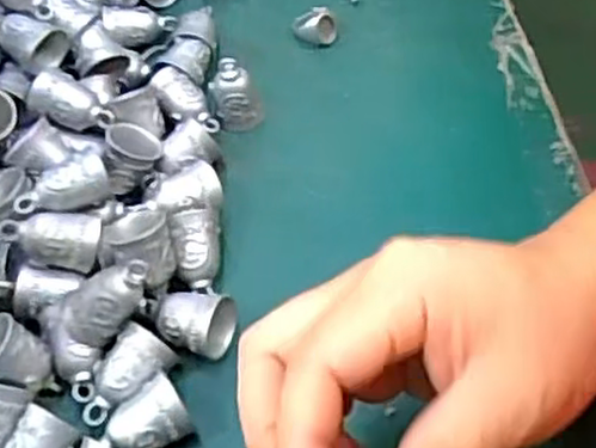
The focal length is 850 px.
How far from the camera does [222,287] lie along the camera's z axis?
36.5 centimetres

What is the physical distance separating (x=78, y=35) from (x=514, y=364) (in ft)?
0.848

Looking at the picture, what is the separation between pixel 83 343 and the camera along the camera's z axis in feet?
1.107

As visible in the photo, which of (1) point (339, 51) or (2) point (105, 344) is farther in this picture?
(1) point (339, 51)

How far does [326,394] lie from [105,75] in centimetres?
22.9

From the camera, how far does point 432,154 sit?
1.296 ft

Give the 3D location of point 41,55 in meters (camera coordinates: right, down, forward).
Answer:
(-0.119, -0.078, 0.391)

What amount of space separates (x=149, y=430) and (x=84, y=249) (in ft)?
0.264

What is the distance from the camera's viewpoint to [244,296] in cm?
36.5

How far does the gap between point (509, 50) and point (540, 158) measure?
6.7cm

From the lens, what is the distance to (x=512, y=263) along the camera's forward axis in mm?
251

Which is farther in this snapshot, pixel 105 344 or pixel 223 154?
pixel 223 154

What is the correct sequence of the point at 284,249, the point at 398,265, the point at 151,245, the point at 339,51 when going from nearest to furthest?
the point at 398,265 < the point at 151,245 < the point at 284,249 < the point at 339,51

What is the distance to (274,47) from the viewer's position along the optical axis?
0.437 meters

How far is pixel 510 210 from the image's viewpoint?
1.232 feet

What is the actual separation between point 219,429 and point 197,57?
0.177 m

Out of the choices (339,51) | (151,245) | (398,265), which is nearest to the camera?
(398,265)

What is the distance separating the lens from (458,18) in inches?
17.07

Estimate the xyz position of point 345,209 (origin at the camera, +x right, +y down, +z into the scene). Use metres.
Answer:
(0.022, -0.007, 0.387)

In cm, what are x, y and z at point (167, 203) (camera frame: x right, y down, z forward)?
(-5.4, -0.9, 36.1)

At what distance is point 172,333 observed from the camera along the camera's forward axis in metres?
0.340

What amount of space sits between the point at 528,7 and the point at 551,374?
4.260 feet
